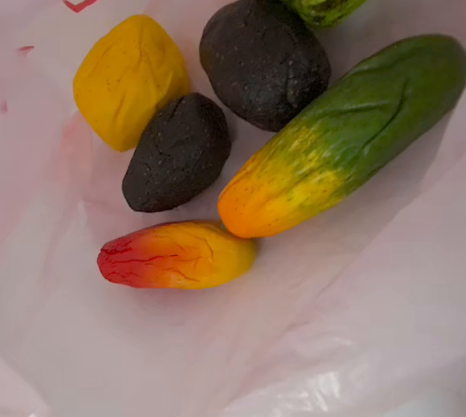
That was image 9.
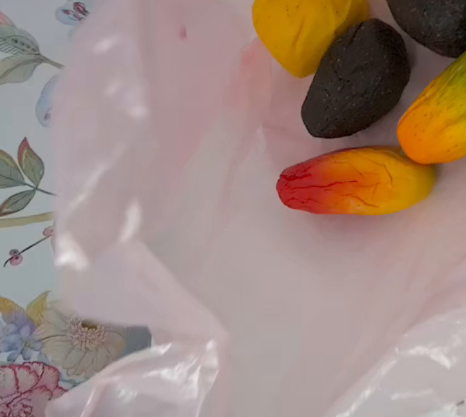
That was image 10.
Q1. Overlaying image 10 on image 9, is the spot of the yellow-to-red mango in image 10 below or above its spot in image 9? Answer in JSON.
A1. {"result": "above"}

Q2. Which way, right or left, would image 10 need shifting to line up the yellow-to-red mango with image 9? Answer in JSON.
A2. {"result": "left"}

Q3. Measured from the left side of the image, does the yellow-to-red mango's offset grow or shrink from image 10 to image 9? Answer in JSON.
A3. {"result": "shrink"}

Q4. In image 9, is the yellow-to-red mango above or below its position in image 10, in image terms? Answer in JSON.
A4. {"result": "below"}

